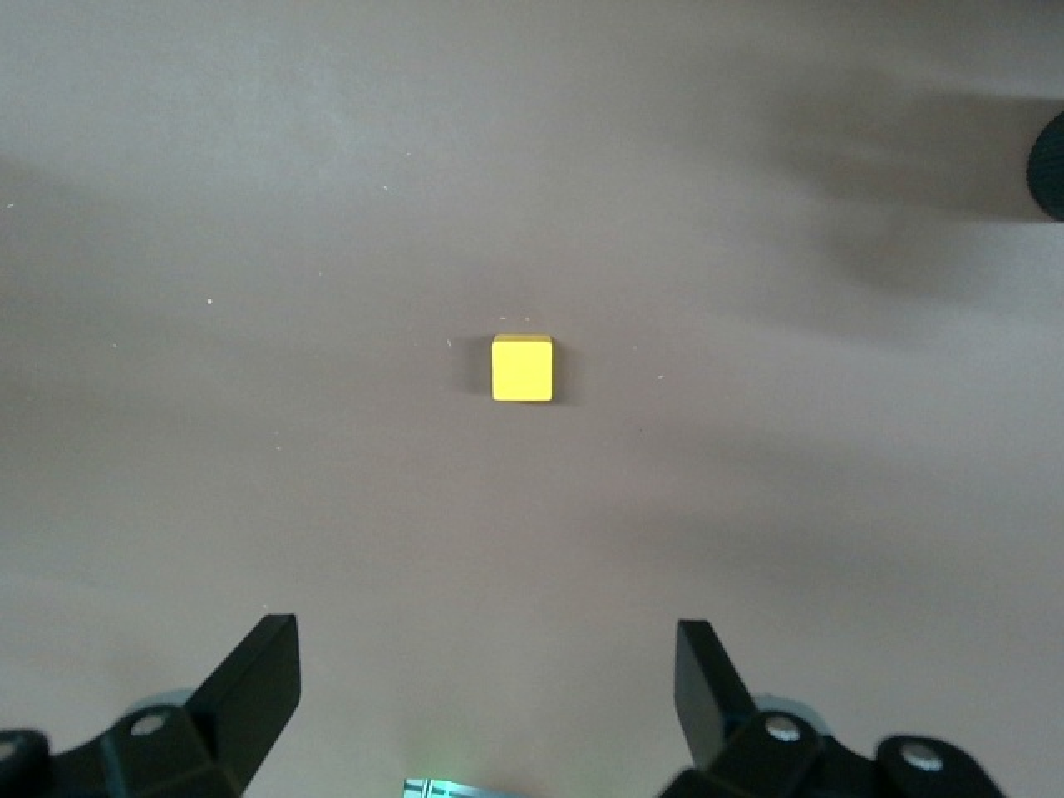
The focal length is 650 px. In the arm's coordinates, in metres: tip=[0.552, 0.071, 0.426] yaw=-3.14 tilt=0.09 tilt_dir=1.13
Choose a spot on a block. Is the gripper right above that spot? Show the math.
Block: pixel (522, 358)
Spot straight below the gripper: (536, 382)
Offset right in the picture: about -0.011 m
Offset up in the picture: about 0.021 m
Picture right, in the arm's axes = (cos(yaw), sin(yaw)) = (cos(-3.14), sin(-3.14)) = (-1.000, -0.002)
Picture up, in the arm's axes = (-sin(yaw), cos(yaw)) = (0.002, -1.000)
Move = offset right * picture right + offset up * picture up = -0.011 * (-1.000, -0.002) + 0.021 * (0.002, -1.000) = (0.011, -0.021) m
Goal = tip + move = (0.552, 0.071) + (0.011, -0.021) = (0.563, 0.050) m
Distance to move = sqrt(0.011^2 + (-0.021)^2) = 0.024 m
Lined up (within 0.02 m)? 0.024 >= 0.02, so no
